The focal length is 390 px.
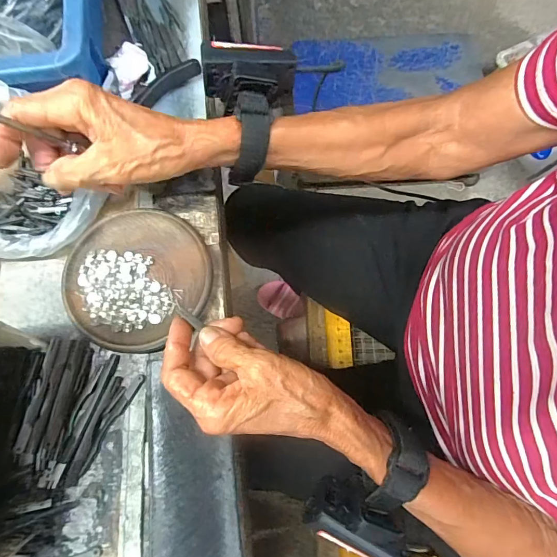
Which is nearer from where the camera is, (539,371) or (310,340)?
(539,371)

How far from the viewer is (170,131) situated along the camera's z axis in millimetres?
265

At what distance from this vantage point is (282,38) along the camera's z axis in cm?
119.5

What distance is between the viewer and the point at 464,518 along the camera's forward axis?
232 millimetres

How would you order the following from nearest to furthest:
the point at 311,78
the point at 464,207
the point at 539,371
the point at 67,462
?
the point at 539,371 < the point at 67,462 < the point at 464,207 < the point at 311,78

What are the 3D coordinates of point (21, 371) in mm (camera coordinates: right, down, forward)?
(-183, 67, 282)

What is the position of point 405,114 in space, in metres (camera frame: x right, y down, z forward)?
(0.099, -0.127, 0.306)

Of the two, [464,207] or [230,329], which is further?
[464,207]

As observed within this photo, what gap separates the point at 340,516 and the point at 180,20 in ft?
1.493

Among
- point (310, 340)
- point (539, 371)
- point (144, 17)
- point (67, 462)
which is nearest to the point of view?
point (539, 371)

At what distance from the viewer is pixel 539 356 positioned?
23.7 cm

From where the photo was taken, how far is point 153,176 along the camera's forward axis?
10.63 inches

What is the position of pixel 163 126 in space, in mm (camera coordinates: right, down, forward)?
(-75, -100, 265)

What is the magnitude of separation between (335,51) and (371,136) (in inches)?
35.32

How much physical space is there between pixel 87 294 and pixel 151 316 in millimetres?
54

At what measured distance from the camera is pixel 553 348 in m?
0.228

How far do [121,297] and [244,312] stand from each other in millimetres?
643

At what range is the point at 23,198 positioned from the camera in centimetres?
32.5

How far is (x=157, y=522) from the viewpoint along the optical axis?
0.256m

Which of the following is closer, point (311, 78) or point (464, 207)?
point (464, 207)

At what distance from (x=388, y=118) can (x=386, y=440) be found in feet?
0.780

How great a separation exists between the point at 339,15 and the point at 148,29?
1086mm

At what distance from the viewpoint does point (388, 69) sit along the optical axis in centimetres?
103.3
